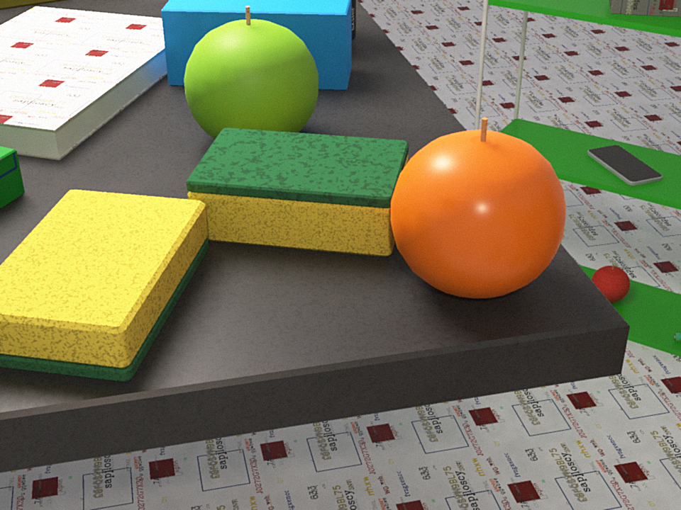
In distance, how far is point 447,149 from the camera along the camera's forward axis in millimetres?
408

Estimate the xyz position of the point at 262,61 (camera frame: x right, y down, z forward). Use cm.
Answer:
(-4.2, -10.4, 52.3)

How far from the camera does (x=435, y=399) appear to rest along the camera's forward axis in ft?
1.360

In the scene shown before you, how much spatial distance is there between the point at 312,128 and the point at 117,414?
0.263m

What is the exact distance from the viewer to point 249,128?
0.534 m

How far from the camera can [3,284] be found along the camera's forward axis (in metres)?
0.398

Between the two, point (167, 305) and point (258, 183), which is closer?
point (167, 305)

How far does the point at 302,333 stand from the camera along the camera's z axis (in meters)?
0.412

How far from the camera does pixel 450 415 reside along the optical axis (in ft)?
5.259

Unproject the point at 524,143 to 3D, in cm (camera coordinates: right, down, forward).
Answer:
(7.9, -4.8, 41.8)

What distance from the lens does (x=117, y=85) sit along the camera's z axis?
61.1cm

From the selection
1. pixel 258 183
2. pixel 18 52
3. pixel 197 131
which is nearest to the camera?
pixel 258 183

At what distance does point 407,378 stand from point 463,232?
6.5cm

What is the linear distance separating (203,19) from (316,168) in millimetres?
204

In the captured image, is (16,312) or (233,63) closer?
(16,312)

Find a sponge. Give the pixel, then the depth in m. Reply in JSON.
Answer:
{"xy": [98, 282], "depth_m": 0.398}

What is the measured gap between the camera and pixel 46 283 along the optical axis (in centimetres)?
39.8

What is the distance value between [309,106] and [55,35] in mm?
241
